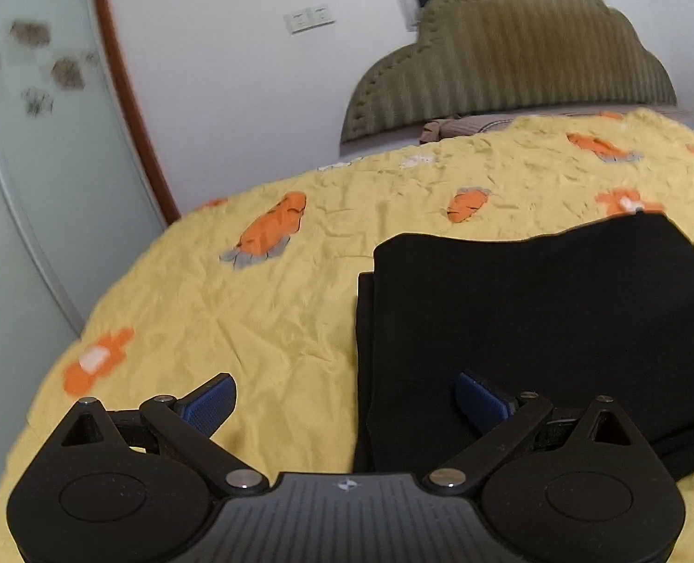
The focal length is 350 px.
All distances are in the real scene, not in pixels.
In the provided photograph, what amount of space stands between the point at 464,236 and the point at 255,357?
21.3cm

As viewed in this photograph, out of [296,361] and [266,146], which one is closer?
[296,361]

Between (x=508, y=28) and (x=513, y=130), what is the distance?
0.816 metres

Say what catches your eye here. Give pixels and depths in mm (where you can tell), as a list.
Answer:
- frosted glass door (40, 169)
- black pants (536, 319)
- yellow bedspread (257, 319): 274 mm

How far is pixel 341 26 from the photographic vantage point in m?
1.056

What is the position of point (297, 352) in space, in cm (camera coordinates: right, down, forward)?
(-3.3, 4.7, 22.6)

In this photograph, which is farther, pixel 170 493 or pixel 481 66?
pixel 481 66

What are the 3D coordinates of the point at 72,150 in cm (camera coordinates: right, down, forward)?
(-80.7, -39.6, 73.4)

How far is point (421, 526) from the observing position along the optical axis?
0.152 feet

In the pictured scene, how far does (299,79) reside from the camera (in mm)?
1146

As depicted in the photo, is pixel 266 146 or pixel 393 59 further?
pixel 266 146

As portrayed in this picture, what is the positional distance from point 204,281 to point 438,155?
1.453 ft

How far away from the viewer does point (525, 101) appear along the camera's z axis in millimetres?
1175

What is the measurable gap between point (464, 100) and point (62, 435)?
143.0cm

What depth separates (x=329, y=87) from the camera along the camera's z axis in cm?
117.0

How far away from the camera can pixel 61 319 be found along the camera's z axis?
58.5 centimetres

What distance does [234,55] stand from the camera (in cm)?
106.8

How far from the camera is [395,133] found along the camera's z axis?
125.3cm
